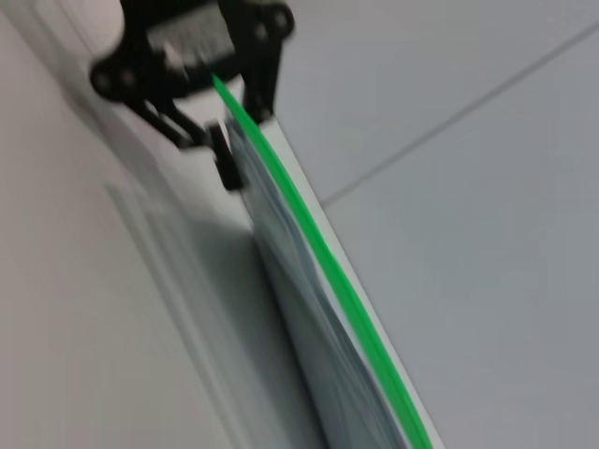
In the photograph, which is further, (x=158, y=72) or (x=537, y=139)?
(x=537, y=139)

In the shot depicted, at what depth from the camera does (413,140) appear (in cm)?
66.6

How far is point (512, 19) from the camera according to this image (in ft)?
2.117

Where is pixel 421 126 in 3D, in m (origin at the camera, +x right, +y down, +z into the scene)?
(0.136, -0.116, 0.665)

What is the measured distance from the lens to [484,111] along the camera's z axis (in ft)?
2.057

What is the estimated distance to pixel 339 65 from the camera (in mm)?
745

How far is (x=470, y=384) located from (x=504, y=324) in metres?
0.069

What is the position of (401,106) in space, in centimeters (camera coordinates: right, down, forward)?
(11.5, -14.5, 68.7)

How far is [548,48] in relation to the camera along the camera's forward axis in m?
0.616

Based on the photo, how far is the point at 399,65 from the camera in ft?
2.306

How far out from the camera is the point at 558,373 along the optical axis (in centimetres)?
53.4

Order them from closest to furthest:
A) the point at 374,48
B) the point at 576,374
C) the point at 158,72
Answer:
1. the point at 158,72
2. the point at 576,374
3. the point at 374,48

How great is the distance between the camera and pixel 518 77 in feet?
2.001

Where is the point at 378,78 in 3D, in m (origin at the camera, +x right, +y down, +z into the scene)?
(0.091, -0.185, 0.712)

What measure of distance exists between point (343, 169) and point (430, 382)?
0.270 meters

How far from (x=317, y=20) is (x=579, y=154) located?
0.395 metres

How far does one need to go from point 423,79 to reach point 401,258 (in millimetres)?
219

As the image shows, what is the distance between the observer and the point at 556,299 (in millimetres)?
549

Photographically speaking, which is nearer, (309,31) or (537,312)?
(537,312)

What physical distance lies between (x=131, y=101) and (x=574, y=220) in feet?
1.549

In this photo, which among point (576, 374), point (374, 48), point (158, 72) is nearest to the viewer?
point (158, 72)

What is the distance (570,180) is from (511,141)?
0.072m

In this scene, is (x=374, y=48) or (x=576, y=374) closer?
(x=576, y=374)
